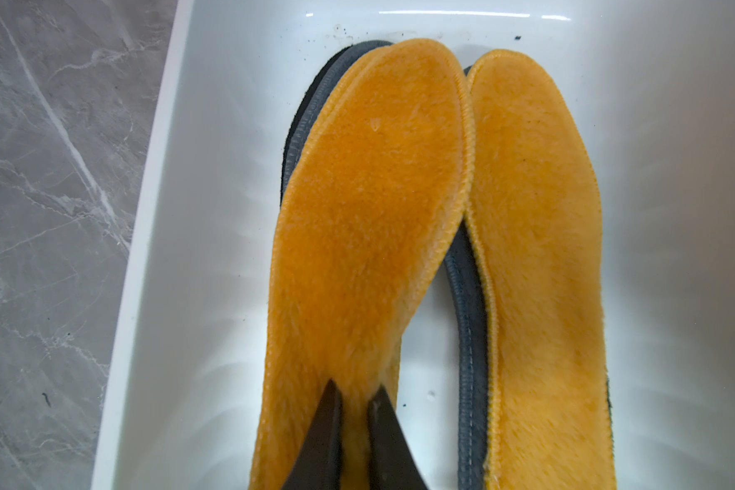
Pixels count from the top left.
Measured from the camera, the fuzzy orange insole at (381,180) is 4.3 inches away.
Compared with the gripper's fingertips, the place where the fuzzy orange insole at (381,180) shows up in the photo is higher.
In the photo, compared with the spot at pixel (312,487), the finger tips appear higher.
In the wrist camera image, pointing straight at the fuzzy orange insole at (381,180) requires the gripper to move up.
